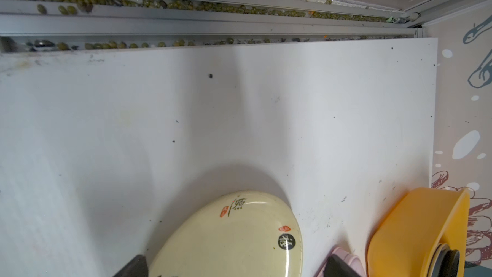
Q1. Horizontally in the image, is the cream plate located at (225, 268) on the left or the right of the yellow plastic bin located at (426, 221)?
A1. Left.

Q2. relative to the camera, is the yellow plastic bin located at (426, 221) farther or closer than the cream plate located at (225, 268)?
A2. Farther.

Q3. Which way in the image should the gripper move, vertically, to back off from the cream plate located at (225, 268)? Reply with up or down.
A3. Up.

